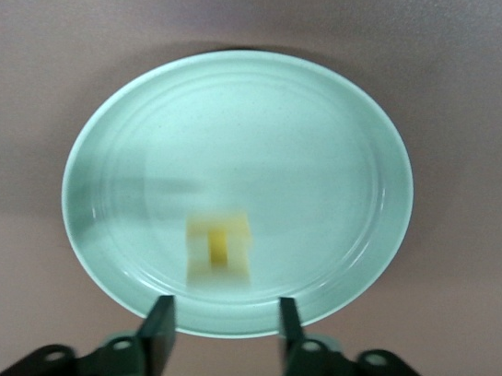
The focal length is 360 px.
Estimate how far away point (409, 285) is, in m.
0.280
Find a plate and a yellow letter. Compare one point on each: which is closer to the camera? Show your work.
Plate: at (255, 150), depth ≈ 20.7 cm
Yellow letter: at (217, 249), depth ≈ 24.3 cm
Depths: 20.7 < 24.3
Answer: plate
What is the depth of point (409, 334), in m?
0.314
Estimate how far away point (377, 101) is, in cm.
20.0
